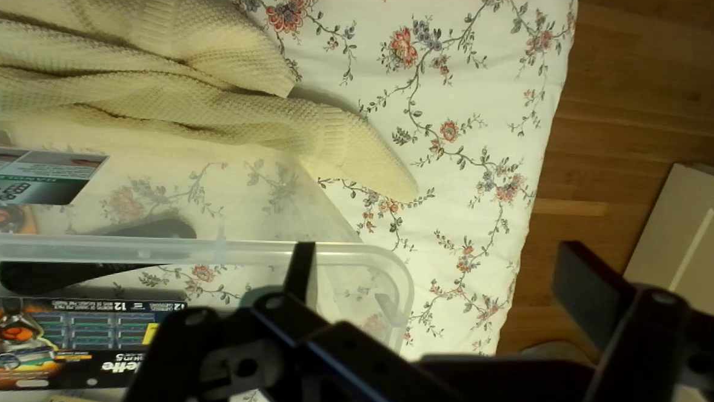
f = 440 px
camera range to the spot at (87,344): 20 inches.
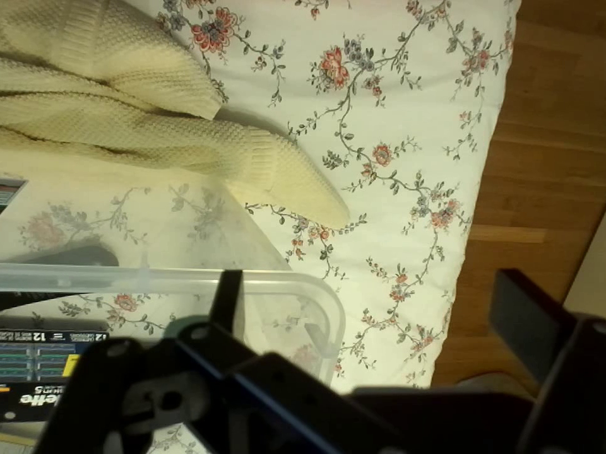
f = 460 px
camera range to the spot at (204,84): 16 inches.
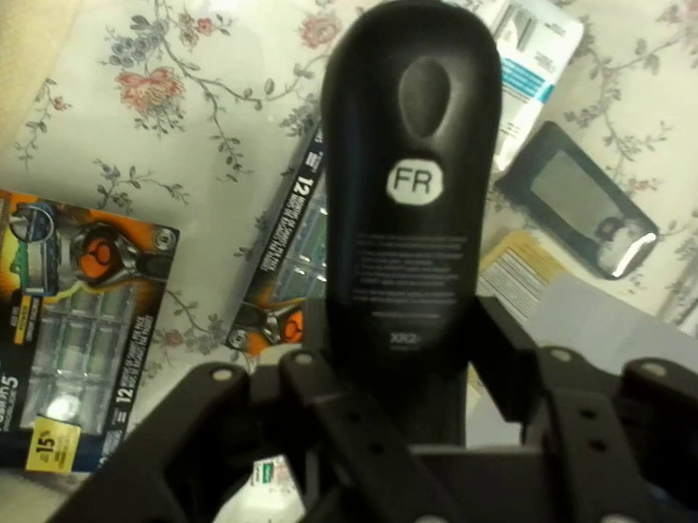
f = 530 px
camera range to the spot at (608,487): 3 inches.
